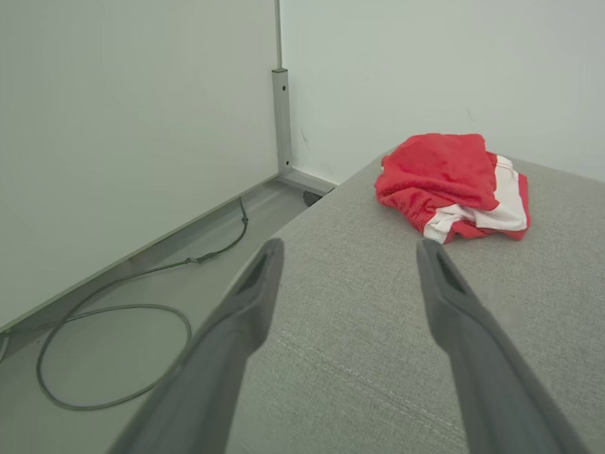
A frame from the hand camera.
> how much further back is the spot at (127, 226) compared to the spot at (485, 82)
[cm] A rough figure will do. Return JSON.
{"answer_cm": 10}
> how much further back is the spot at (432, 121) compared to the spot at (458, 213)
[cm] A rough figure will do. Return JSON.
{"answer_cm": 39}
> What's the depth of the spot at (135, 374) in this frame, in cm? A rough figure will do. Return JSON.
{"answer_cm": 62}
